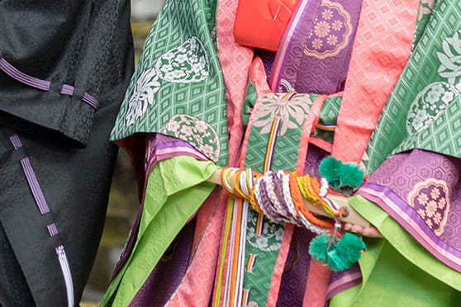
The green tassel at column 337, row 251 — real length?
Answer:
It's 8.7cm long.
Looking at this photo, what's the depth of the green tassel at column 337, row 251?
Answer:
I'd say 193.1cm.
